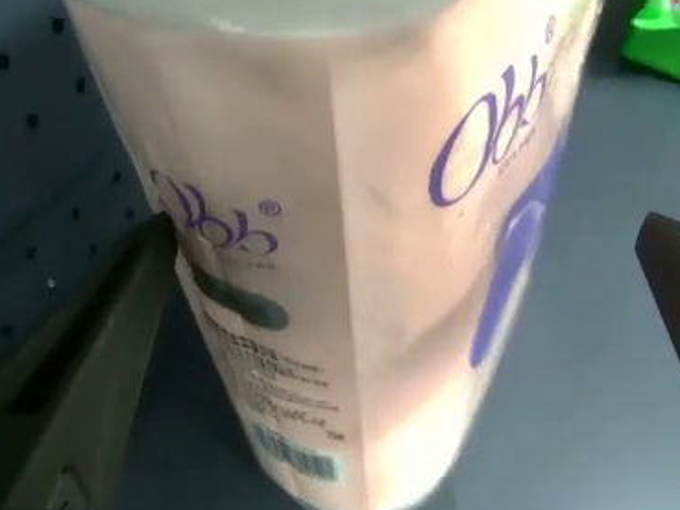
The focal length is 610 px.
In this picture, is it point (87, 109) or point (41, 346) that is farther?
point (87, 109)

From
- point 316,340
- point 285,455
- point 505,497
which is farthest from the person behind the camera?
point 505,497

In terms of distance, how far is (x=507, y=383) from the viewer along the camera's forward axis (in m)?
0.251

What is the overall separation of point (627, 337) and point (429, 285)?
182 mm

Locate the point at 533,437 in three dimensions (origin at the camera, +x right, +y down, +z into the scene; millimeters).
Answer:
(78, 72, 235)

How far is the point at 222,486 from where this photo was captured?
23.5cm

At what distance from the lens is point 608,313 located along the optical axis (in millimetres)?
269

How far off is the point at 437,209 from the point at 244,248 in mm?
35

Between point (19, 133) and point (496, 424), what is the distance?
0.222 meters

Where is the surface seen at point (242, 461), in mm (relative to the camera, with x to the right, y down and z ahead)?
(-38, 82, 241)

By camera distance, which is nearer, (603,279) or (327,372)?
(327,372)

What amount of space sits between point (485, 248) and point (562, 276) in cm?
18.1

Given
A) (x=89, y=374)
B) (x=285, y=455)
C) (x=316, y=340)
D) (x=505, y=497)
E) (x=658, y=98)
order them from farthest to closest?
(x=658, y=98)
(x=505, y=497)
(x=285, y=455)
(x=316, y=340)
(x=89, y=374)

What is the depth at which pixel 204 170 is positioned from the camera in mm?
96

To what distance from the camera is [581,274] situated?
28.4 cm

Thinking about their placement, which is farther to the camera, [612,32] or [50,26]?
[612,32]

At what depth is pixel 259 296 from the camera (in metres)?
0.116

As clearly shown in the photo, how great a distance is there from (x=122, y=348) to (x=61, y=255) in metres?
0.208

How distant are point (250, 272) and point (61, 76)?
17.9cm

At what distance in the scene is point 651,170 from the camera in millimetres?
326

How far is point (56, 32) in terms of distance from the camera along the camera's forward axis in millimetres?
235

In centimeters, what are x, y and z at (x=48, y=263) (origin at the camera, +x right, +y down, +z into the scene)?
(-13.2, 0.4, 27.9)

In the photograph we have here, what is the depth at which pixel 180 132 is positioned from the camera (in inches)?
3.58
